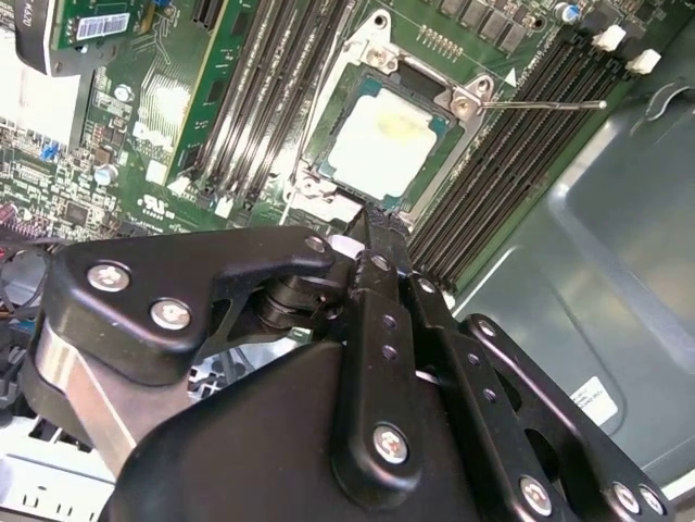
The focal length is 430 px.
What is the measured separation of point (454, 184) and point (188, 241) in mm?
167

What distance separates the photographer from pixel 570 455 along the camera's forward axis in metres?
0.09

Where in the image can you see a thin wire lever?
(543, 104)

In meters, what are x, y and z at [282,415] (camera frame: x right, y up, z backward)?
(-0.009, -0.024, -0.065)

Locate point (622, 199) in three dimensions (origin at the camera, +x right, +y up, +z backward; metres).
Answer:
(0.121, 0.026, -0.186)

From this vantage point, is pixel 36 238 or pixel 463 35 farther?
pixel 36 238

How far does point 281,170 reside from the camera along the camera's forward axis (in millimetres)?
223

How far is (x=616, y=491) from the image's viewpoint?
80 mm

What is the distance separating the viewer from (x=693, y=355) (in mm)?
133

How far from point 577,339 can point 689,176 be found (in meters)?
0.07

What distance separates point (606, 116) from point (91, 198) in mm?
269

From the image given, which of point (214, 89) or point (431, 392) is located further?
point (214, 89)

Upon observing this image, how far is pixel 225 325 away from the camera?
0.318ft

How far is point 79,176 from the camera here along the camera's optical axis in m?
0.23

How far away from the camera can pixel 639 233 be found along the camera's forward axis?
17.1 cm

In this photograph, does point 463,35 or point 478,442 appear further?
point 463,35

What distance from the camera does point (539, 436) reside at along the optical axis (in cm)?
9.9

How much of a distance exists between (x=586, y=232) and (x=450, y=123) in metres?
0.08
